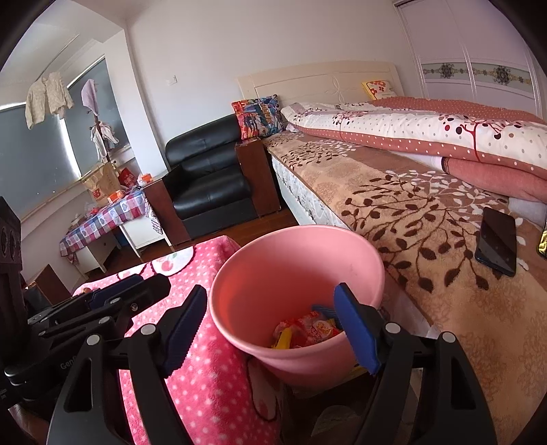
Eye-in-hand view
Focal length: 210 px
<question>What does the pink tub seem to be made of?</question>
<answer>Plastic</answer>
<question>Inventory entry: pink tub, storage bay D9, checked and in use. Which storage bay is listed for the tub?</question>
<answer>The tub is listed in storage bay D9.</answer>
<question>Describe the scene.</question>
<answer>A bedroom is seen from a gripper camera, with black jaws reaching in from the bottom of the view. A round tub holding a few colourful items sits in the middle, beside a bed with patterned covers and a dark phone lying on it. A black sofa stands further back, and clothes hang on the left near a small table with a checked cloth.</answer>
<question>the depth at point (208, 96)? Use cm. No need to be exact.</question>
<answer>160 cm</answer>
